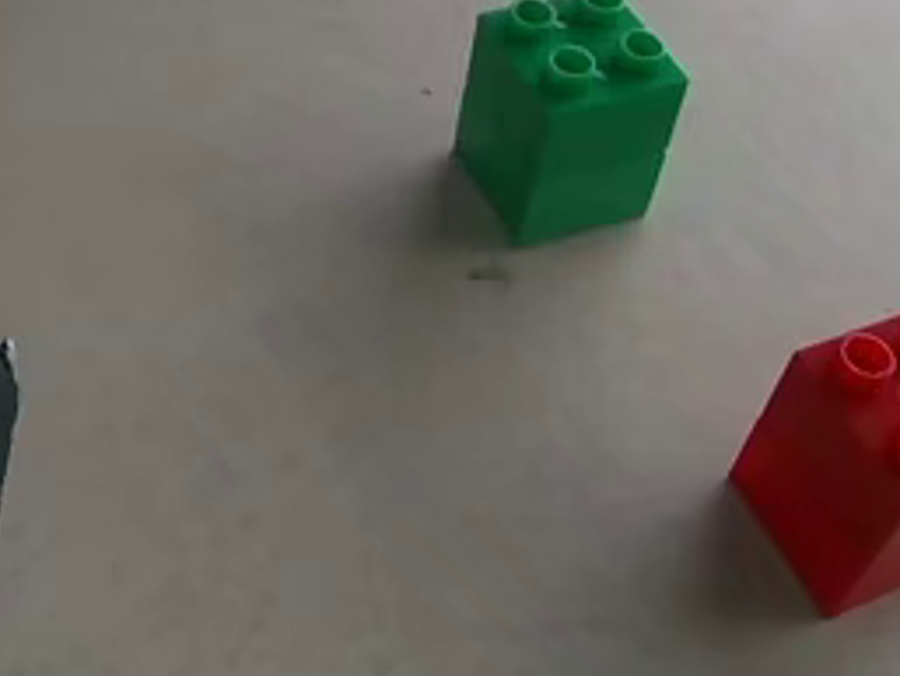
[request] If something struck the red cube seen at 849,471 on its right as seen in the photo, would the red cube seen at 849,471 move toward the middle or the edge of the frame?
[reply] the middle
[request] With y pointing up, when moving the mouse from the red cube seen at 849,471 to the green cube seen at 576,92, is the vertical offset negative or positive?
[reply] positive
[request] Is the green cube seen at 576,92's center x pixel coordinate less than the red cube seen at 849,471's?
[reply] yes
[request] If a banner gradually covered the image from the top down, which of the red cube seen at 849,471 or the green cube seen at 576,92 would be hidden first?
[reply] the green cube
